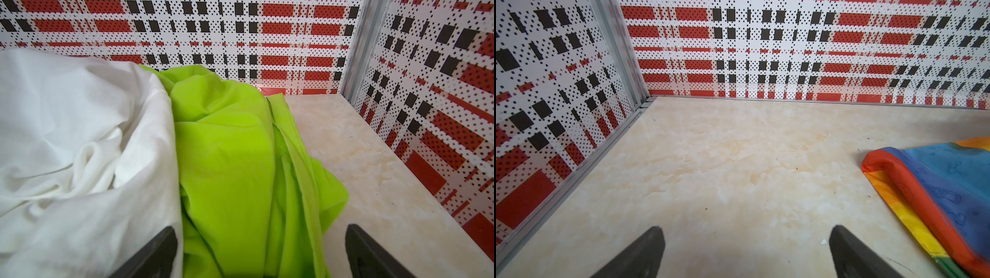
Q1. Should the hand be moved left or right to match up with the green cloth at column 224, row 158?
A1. Left.

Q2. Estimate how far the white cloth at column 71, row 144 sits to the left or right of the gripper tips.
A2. Left 12.7 centimeters.

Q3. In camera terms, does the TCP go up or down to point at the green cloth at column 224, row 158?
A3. Up.

